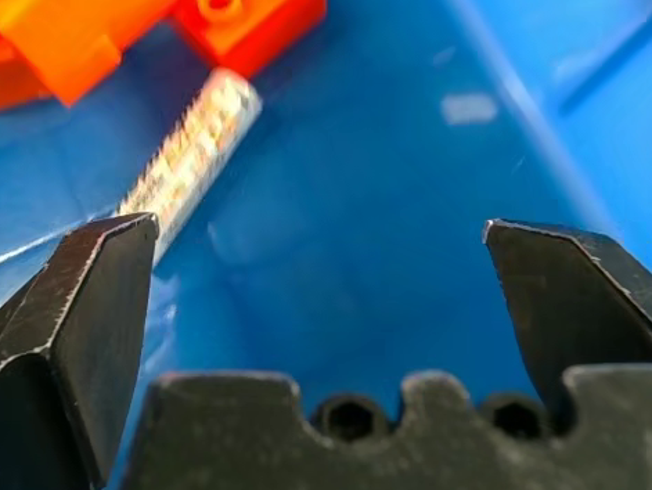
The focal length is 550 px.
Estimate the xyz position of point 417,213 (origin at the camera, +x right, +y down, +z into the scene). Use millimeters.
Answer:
(22, -8, 136)

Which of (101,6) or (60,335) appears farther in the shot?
(101,6)

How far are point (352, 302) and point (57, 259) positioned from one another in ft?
0.244

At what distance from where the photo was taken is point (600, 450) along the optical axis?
0.174ft

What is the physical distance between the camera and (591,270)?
0.248 feet

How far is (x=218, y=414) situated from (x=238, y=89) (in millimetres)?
93

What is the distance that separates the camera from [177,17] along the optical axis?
0.422 feet

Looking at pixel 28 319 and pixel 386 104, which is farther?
pixel 386 104

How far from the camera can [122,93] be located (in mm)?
145

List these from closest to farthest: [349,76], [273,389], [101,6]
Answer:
1. [273,389]
2. [101,6]
3. [349,76]

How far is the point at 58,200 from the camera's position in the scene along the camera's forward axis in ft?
0.454

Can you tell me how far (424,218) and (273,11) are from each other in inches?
2.45

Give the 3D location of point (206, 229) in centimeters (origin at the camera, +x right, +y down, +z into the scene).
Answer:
(-3.0, -0.4, 13.6)

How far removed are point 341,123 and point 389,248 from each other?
0.115 ft

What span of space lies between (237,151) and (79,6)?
50 mm

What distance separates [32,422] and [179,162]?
7.9 cm

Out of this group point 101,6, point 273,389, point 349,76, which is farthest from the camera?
point 349,76

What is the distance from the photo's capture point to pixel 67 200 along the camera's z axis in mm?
138

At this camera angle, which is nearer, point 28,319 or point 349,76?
point 28,319

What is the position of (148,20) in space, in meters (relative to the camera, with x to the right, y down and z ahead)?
(-0.041, -0.052, 0.121)

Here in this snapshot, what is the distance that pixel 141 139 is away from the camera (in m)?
0.142

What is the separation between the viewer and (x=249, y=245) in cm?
13.5

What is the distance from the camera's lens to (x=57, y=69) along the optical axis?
11.3 cm
